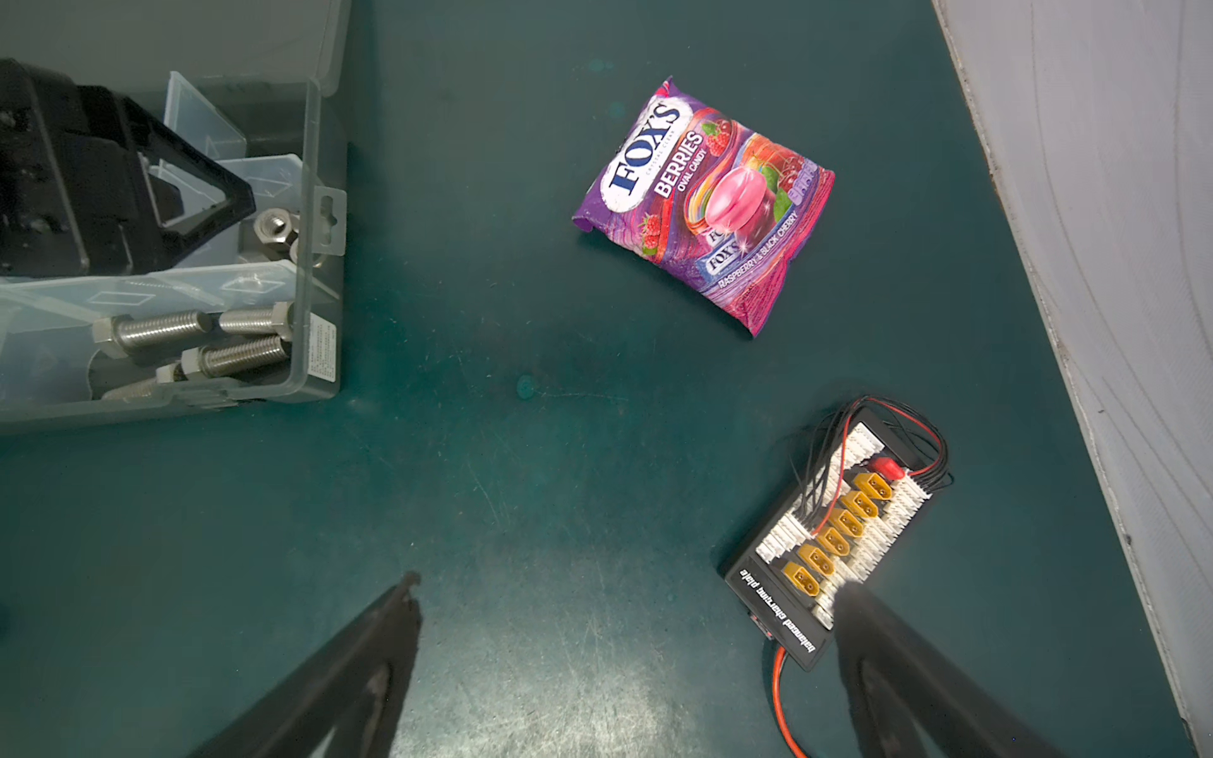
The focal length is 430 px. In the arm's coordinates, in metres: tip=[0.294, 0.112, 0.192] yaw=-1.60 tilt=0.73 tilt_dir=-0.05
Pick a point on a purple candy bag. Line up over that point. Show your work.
Purple candy bag: pixel (705, 204)
Where the gripper would land: (616, 532)
Gap right in the image ≈ 0.059 m
Gap up in the image ≈ 0.197 m
Image right, in the arm's axes = (cos(yaw), sin(yaw)) = (cos(-1.60), sin(-1.60)) = (-0.029, -1.000)
Image up, in the arm's axes = (-sin(yaw), cos(yaw)) = (1.000, -0.029)
Move = gap right × image right + gap up × image up = 0.059 × (-0.029, -1.000) + 0.197 × (1.000, -0.029) = (0.195, -0.065) m
Goal = tip + move = (0.294, 0.112) + (0.195, -0.065) = (0.489, 0.047) m
Length of the move = √(0.195² + (-0.065)²) = 0.206 m
Lined up to begin with (within 0.02 m)? 0.206 ≥ 0.02, so no
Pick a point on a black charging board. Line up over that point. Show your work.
Black charging board: pixel (841, 531)
Where the gripper would land: (616, 532)
Gap right in the image ≈ 0.134 m
Gap up in the image ≈ 0.000 m
Image right, in the arm's axes = (cos(yaw), sin(yaw)) = (cos(-1.60), sin(-1.60)) = (-0.029, -1.000)
Image up, in the arm's axes = (-sin(yaw), cos(yaw)) = (1.000, -0.029)
Move = gap right × image right + gap up × image up = 0.134 × (-0.029, -1.000) + 0.000 × (1.000, -0.029) = (-0.004, -0.134) m
Goal = tip + move = (0.294, 0.112) + (-0.004, -0.134) = (0.290, -0.022) m
Length of the move = √((-0.004)² + (-0.134)²) = 0.134 m
Lined up to begin with (within 0.02 m)? 0.134 ≥ 0.02, so no
